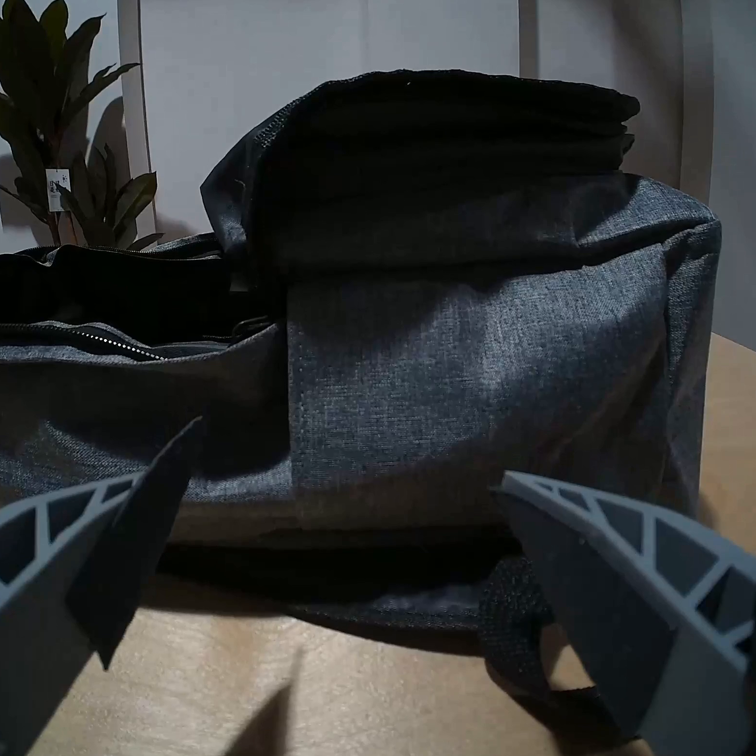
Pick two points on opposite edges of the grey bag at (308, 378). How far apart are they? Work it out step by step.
Physical span ≈ 13.9 cm
Edge pixels: (290, 104), (319, 530)
Span in the image = √((319 - 290)² + (530 - 104)²) = 427 px
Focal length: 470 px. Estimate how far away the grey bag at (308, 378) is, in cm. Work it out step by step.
Depth = focal length × physical span / span in the image = 470 × 13.9 / 427 = 15.3 cm
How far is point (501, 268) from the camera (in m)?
0.165
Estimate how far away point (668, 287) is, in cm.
15.6
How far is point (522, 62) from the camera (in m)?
1.612
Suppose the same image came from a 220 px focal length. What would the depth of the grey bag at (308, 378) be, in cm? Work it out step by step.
Depth = focal length × physical span / span in the image = 220 × 13.9 / 427 = 7.2 cm
